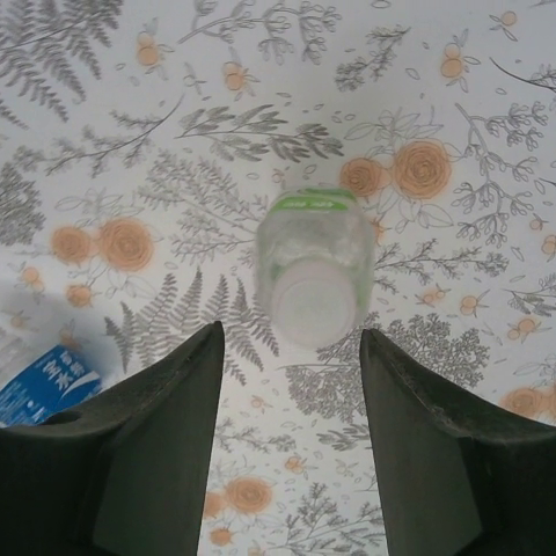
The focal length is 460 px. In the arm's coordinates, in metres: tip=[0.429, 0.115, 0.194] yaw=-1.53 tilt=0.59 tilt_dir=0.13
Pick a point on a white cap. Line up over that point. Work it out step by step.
White cap: at (313, 304)
Going straight down, the gripper lands at: (295, 310)
Offset right in the picture ≈ 0.006 m
Offset up in the picture ≈ 0.003 m
Picture right, in the arm's axes = (cos(yaw), sin(yaw)) = (cos(-1.53), sin(-1.53)) = (0.041, -0.999)
Picture up, in the arm's axes = (-sin(yaw), cos(yaw)) = (0.999, 0.041)
Move = offset right * picture right + offset up * picture up = 0.006 * (0.041, -0.999) + 0.003 * (0.999, 0.041) = (0.003, -0.006) m
New position = tip + move = (0.429, 0.115) + (0.003, -0.006) = (0.432, 0.109) m
Length of the move = sqrt(0.003^2 + (-0.006)^2) = 0.007 m
Lined up to begin with (within 0.02 m)? 0.007 < 0.02, so yes
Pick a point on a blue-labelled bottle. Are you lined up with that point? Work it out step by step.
Blue-labelled bottle: at (39, 381)
Going straight down, the gripper lands at: (295, 310)
Offset right in the picture ≈ -0.180 m
Offset up in the picture ≈ -0.095 m
Picture right, in the arm's axes = (cos(yaw), sin(yaw)) = (cos(-1.53), sin(-1.53)) = (0.041, -0.999)
Picture up, in the arm's axes = (-sin(yaw), cos(yaw)) = (0.999, 0.041)
Move = offset right * picture right + offset up * picture up = -0.180 * (0.041, -0.999) + (-0.095) * (0.999, 0.041) = (-0.102, 0.176) m
New position = tip + move = (0.429, 0.115) + (-0.102, 0.176) = (0.327, 0.291) m
Length of the move = sqrt((-0.102)^2 + 0.176^2) = 0.203 m
Lined up (within 0.02 m)? 0.203 >= 0.02, so no
